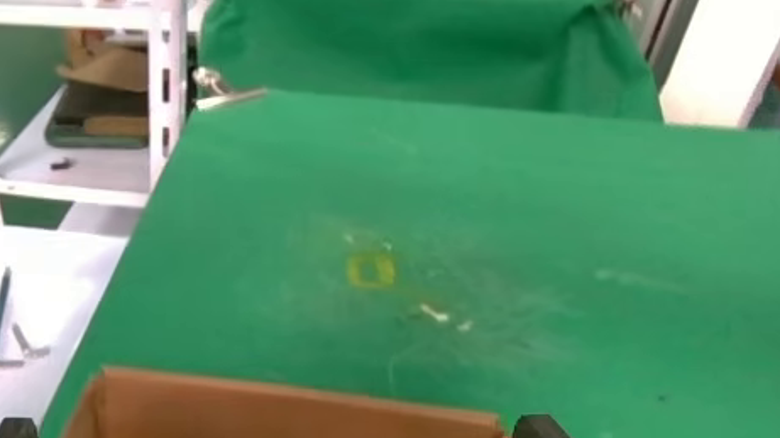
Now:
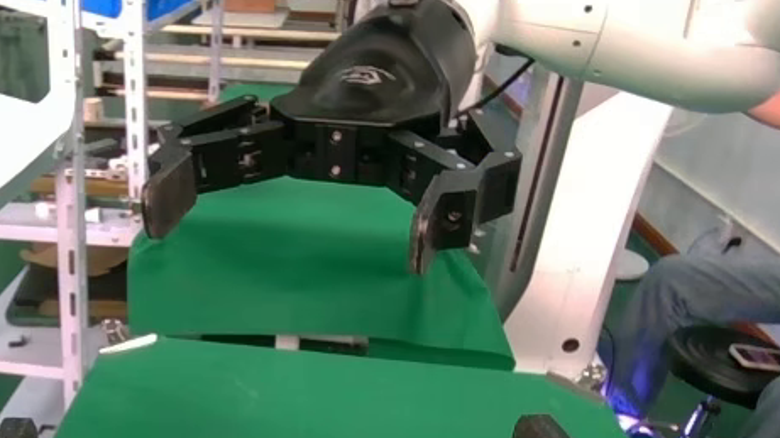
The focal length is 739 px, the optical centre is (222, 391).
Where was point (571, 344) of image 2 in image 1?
hidden
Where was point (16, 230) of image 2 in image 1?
[58, 13]
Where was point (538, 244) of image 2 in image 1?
[681, 38]
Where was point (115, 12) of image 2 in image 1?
out of view
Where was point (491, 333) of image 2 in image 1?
hidden
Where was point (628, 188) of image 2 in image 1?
out of view
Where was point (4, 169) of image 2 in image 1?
out of view
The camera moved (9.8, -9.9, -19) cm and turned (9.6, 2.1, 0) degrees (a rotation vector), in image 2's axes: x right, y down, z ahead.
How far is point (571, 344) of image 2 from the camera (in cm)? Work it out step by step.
Match in image 1: hidden, so can't triangulate
Depth ≈ 198.8 cm
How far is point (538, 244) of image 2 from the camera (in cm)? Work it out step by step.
Match in image 1: (681, 38)
Lens distortion: small
Without the rotation = (681, 38) rotated by (-9.6, -2.1, 0) degrees = (618, 186)
Disparity in x = 618 - 538 = 80 px
Pixels from centre = 618 - 222 = 396 px
Depth = (focal length · move right - pixels from centre · move ahead) / disparity = (739 · 9.8 - 396 · (-19)) / 80 = (7242.2 - (-7524)) / 80 = 14766.2 / 80 = 184.6 cm
